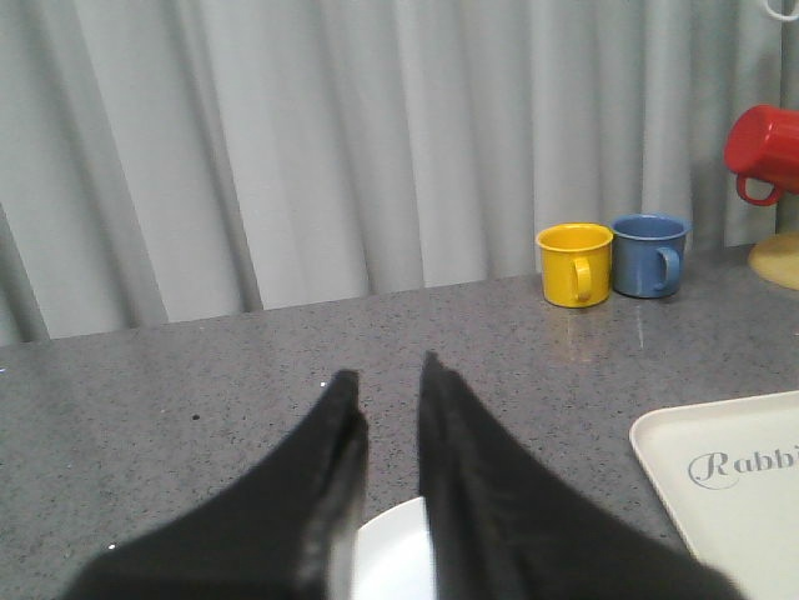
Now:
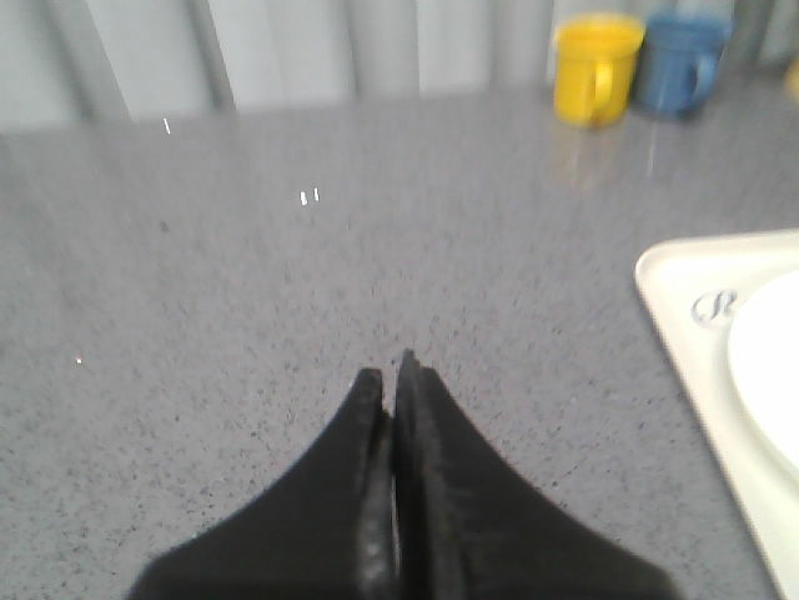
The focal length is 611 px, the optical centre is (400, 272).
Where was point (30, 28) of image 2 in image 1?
[89, 250]
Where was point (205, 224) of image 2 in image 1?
[233, 413]
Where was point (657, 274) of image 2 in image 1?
[651, 439]
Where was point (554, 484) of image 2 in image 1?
out of view
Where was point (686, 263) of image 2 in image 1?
[678, 427]
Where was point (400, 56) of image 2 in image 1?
[406, 257]
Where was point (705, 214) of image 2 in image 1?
[692, 382]
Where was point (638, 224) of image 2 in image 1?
[631, 394]
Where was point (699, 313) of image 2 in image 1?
[695, 473]
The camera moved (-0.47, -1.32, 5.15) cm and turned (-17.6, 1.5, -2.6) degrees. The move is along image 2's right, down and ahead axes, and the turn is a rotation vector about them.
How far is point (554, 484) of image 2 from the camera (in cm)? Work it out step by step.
Same point in image 1: out of view, so can't triangulate
Depth by eye ≈ 29.6 cm
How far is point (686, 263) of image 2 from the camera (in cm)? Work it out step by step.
Same point in image 1: (678, 427)
Lens distortion: small
With the camera's turn undone = (678, 427) rotated by (17.6, -1.5, 2.6) degrees = (648, 247)
Parallax in x = 648 - 686 = -38 px
Pixels from centre = 648 - 400 = 248 px
Depth = (focal length · move right - pixels from centre · move ahead) / parallax = (611 · (-0.47) - 248 · 5.15) / (-38) = (-287.17 - 1277.2) / (-38) = -1564.37 / (-38) = 41.2 cm
